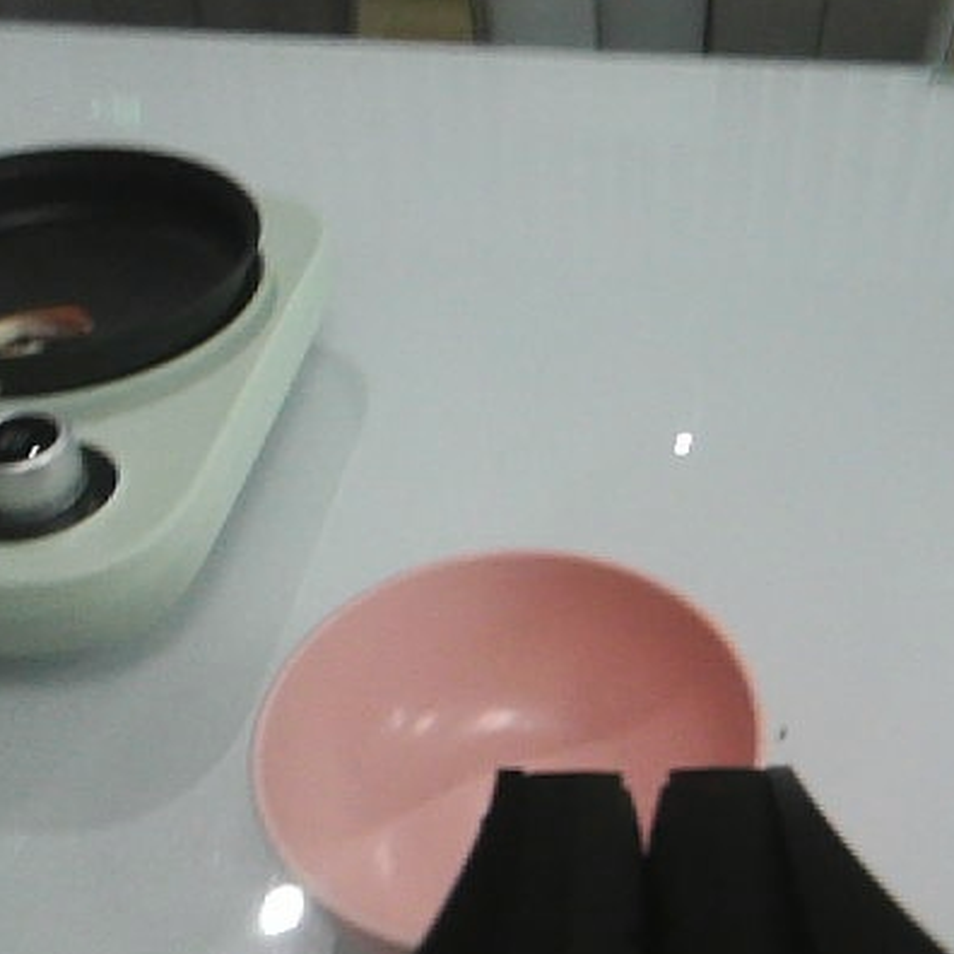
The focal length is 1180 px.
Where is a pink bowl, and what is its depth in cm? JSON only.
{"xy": [468, 668], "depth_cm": 38.6}
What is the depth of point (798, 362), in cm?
58.9
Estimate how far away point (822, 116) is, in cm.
83.8
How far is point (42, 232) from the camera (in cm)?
52.8
